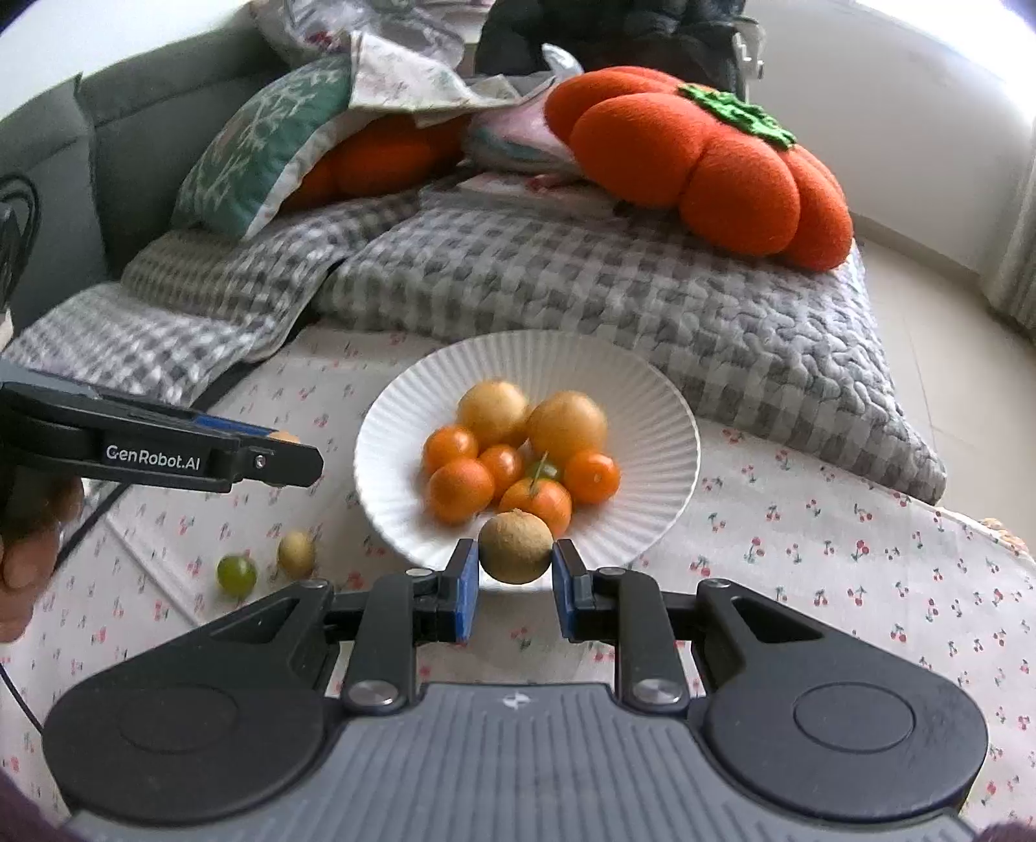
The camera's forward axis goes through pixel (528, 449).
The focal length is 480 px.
xyz of the green grape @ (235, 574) relative to the camera, in meters, axes x right, y down, z forward.
(-0.172, 0.083, 0.255)
